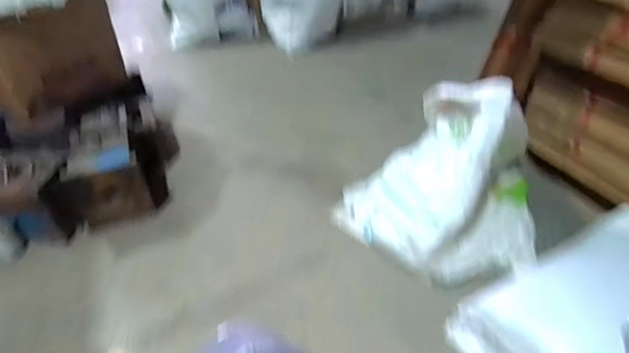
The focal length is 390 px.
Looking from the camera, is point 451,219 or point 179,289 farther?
point 179,289

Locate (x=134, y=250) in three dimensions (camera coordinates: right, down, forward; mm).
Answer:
(-779, 323, 1700)

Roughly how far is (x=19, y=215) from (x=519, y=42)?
2.201 m

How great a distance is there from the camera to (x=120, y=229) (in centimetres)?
178.3

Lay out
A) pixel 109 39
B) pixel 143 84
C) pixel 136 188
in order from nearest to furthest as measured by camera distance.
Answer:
pixel 136 188
pixel 109 39
pixel 143 84

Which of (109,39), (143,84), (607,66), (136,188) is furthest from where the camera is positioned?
(143,84)

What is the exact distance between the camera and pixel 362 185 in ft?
5.796

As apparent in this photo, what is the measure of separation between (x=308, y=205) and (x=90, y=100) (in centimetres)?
124.4

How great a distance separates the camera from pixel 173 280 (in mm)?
1622

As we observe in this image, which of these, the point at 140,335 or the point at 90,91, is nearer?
the point at 140,335

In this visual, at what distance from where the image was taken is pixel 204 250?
1717 millimetres

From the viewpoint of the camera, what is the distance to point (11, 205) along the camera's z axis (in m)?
1.582

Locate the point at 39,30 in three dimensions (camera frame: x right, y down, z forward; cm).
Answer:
(-115.7, -61.5, 164.8)

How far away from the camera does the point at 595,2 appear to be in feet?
4.505

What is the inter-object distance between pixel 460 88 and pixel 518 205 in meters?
0.536

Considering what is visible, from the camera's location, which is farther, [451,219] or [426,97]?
[426,97]

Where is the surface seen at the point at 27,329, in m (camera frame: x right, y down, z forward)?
(-1.042, 0.557, 1.426)

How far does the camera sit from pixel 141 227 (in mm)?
1799

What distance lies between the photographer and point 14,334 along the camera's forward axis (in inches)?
55.32

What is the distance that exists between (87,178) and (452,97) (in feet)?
5.100

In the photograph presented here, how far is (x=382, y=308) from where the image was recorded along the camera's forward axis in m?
1.471

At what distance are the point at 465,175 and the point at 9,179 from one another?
176.2cm

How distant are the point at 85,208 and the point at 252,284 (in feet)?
2.626
